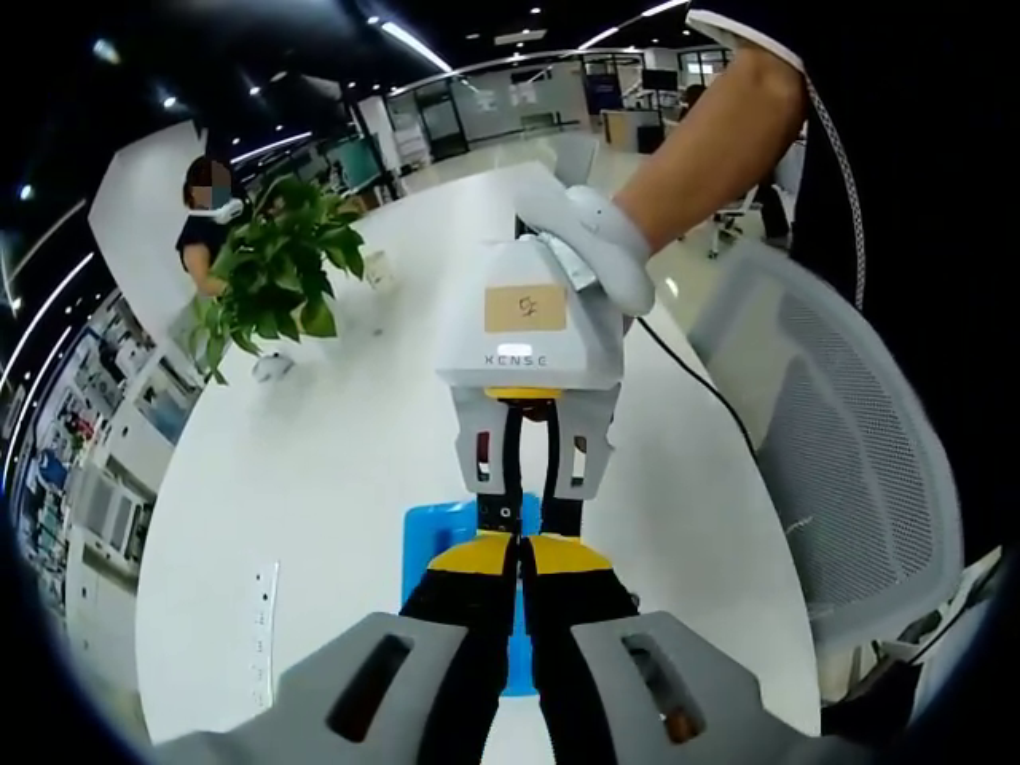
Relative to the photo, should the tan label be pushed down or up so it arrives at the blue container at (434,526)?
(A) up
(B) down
(B)
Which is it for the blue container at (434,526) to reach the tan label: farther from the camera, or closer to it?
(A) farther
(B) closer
(B)
